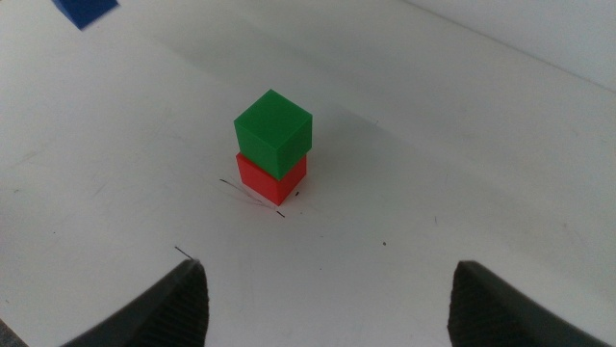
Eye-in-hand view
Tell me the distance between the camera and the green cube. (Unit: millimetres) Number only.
375
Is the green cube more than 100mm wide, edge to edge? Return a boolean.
False
